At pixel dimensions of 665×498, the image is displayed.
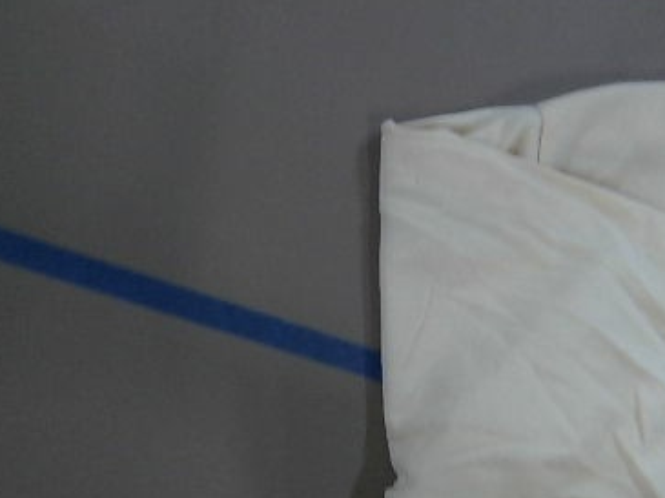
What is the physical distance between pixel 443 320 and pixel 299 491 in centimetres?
7.5

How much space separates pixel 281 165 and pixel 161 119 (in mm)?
43

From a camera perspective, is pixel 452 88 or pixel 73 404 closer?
pixel 73 404

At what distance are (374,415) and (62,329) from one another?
105 mm

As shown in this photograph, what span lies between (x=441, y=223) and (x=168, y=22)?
119 millimetres

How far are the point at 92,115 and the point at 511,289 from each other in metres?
0.155

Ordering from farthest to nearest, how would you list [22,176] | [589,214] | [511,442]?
[589,214]
[22,176]
[511,442]

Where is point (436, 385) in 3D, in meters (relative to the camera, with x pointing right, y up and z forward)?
(0.035, -0.046, 0.279)

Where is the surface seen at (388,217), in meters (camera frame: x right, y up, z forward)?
(0.020, 0.011, 0.304)

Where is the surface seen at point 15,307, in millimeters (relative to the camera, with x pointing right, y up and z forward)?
(-99, -19, 279)

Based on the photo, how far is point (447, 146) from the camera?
12.33 inches

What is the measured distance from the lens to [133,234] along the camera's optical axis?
0.291m

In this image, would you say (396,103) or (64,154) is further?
(396,103)

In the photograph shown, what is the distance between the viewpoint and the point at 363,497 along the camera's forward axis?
0.281 metres

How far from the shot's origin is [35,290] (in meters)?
0.281

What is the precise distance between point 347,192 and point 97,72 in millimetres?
93

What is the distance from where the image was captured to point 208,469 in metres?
0.276

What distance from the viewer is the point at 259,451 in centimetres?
28.1

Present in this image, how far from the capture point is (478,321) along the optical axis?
0.291m

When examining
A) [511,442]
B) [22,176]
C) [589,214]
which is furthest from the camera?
[589,214]

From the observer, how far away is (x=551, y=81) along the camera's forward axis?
335 mm

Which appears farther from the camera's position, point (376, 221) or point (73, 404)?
point (376, 221)

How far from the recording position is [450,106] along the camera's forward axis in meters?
0.324
